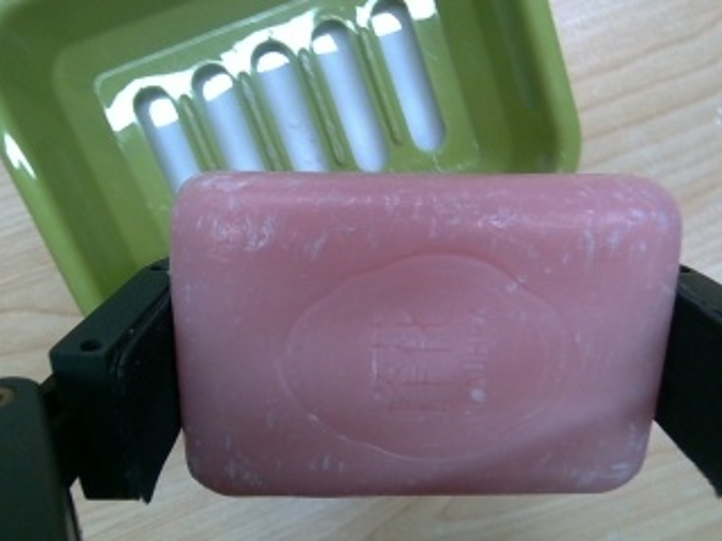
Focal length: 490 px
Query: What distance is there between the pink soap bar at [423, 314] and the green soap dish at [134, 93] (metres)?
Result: 0.11m
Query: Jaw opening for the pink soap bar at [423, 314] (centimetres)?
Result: 5cm
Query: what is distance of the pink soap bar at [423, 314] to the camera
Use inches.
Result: 3in
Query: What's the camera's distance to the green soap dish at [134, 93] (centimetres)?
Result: 13cm
